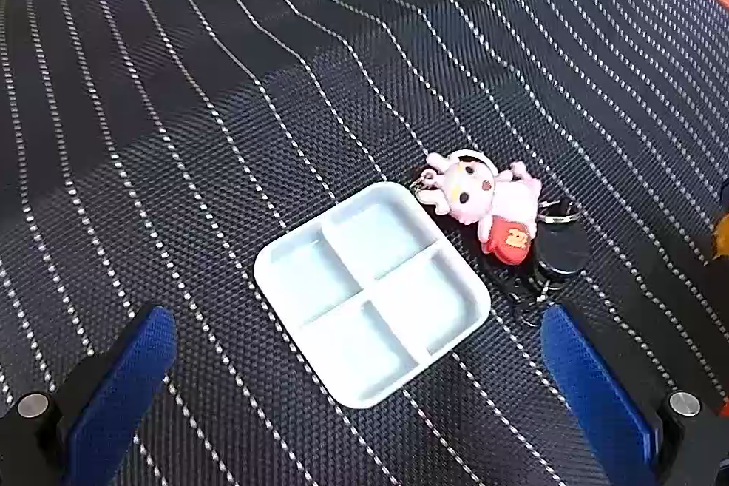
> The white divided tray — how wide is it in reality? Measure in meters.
0.056 m.
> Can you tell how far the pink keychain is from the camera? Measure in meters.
0.151 m.
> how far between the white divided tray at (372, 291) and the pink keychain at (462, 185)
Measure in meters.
0.047 m.
